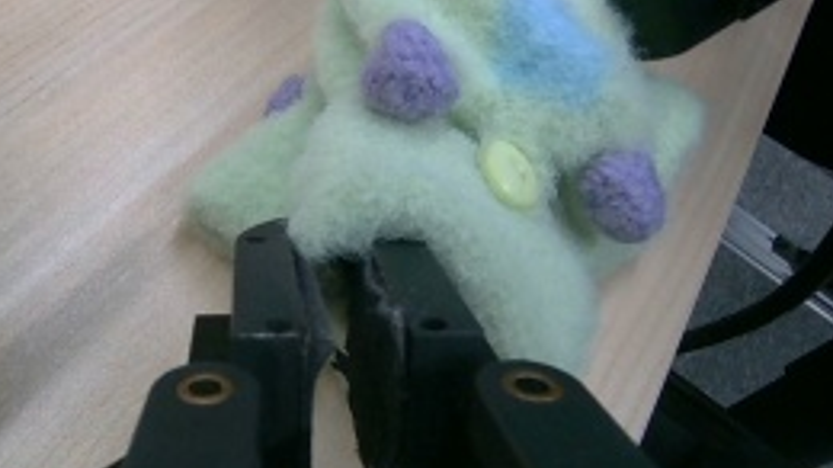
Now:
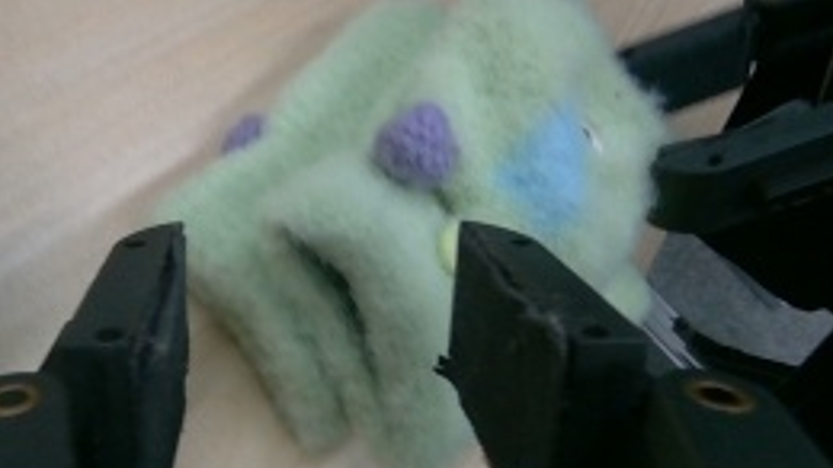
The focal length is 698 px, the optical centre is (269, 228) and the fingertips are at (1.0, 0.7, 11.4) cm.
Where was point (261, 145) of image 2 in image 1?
[299, 105]
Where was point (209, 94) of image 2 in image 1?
[224, 67]
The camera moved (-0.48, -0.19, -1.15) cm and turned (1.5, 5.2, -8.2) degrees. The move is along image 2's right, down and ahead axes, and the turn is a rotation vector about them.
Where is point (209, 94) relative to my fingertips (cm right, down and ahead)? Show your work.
In image 1: (224, 67)
Lens distortion: small
With the camera's turn undone = (224, 67) rotated by (-1.5, -5.2, 8.2) degrees = (183, 75)
Shift in x = 183 - 209 = -26 px
Pixels from centre = 183 - 269 = -86 px
Depth = (focal length * move right - pixels from centre * move ahead) / shift = (698 * (-0.48) - (-86) * (-1.15)) / (-26) = (-335.04 - 98.9) / (-26) = -433.94 / (-26) = 16.7 cm
Right of the camera = (x - centre x) * depth / focal length = (209 - 269) * 16.7 / 698 = -1.4 cm
Down from the camera = (y - centre y) * depth / focal length = (94 - 228) * 16.7 / 698 = -3.2 cm
Offset = (right, down, depth) - fingertips = (-1.4, -3.2, 16.7) - (1.0, 0.7, 11.4) = (-2.4, -3.9, 5.3) cm
Between the fingers? no
